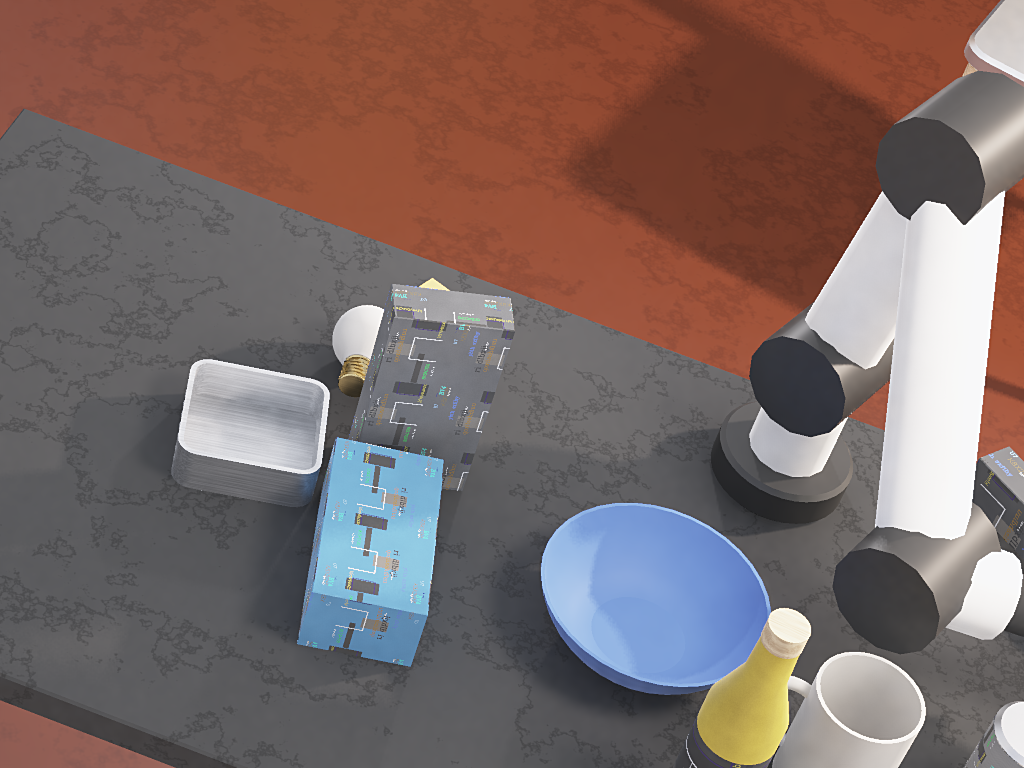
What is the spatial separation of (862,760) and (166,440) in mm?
604

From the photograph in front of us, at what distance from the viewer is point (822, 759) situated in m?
1.73

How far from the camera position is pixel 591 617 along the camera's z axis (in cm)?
185.9

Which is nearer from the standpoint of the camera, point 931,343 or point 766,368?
point 931,343

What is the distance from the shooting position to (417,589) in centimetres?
175.8

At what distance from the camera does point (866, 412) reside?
3.32m

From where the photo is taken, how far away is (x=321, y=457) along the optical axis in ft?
6.12

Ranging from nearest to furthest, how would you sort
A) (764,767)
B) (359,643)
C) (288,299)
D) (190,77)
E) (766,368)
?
(764,767) < (359,643) < (766,368) < (288,299) < (190,77)

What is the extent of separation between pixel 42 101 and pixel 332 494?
1725 millimetres

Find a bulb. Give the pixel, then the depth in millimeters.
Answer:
[355,345], 1958 millimeters

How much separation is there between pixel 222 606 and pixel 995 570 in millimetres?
582

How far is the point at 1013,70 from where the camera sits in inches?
125.36

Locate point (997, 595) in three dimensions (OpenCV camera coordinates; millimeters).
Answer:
(364, 158, 1771)

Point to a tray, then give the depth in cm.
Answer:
(251, 433), 191.5 cm

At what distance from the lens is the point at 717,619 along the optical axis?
73.73 inches

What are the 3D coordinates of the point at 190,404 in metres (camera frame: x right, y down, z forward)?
(-0.261, 0.017, 1.922)

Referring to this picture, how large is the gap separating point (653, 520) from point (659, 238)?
5.355ft

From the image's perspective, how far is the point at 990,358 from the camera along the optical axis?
3475 mm

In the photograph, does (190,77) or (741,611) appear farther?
(190,77)
